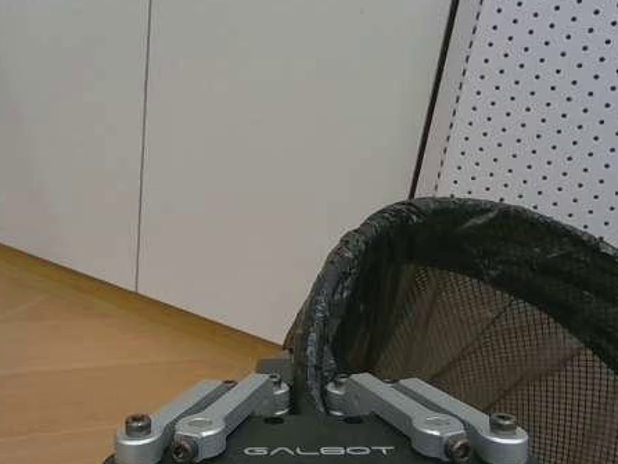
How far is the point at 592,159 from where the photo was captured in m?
0.552

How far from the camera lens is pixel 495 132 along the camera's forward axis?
0.577 m

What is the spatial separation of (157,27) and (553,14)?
485mm

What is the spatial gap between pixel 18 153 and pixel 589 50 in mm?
835

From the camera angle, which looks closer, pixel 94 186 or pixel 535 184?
pixel 535 184

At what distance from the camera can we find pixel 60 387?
0.734m

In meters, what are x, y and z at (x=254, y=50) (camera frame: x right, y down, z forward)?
(-0.070, -0.230, 0.690)

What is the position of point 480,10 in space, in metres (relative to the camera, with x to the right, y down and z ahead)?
(0.168, -0.219, 0.552)

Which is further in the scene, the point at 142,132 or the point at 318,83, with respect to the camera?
the point at 142,132

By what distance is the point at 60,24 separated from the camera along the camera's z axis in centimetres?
78.6

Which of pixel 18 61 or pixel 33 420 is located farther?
pixel 18 61

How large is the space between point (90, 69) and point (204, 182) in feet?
0.800

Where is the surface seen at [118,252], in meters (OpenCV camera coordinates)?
(-0.309, 0.034, 0.863)

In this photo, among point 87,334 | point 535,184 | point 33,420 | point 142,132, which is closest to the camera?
point 535,184

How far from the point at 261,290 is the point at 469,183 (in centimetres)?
33.1

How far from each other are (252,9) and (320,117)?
0.520ft

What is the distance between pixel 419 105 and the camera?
635 millimetres

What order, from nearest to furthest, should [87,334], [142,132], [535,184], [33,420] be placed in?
[535,184] < [33,420] < [142,132] < [87,334]

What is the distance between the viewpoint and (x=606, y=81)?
53.0 centimetres

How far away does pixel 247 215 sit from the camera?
2.485 ft

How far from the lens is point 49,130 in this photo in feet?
2.790

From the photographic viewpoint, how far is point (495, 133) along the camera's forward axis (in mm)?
577

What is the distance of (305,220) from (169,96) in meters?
0.259
